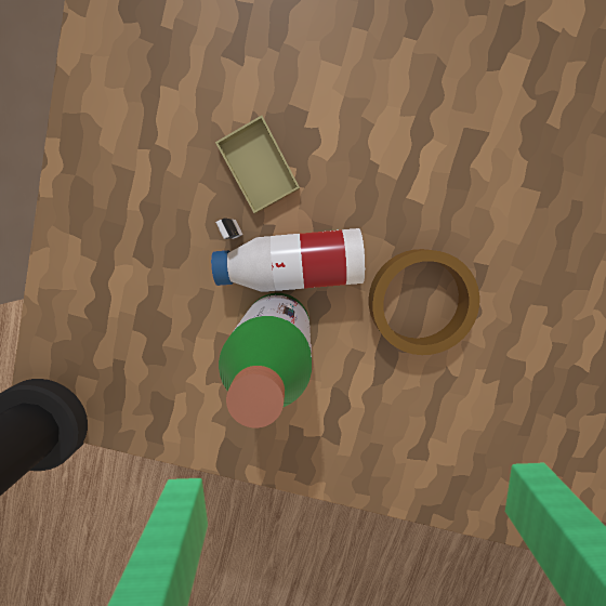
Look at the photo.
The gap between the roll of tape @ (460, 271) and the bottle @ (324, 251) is 0.013m.
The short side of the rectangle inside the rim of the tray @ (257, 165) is 0.043m.
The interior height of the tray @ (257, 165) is 0.011m.
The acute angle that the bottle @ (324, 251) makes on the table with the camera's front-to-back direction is 83 degrees.
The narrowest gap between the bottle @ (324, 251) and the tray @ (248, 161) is 0.023m.
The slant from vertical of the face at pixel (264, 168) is 90 degrees.
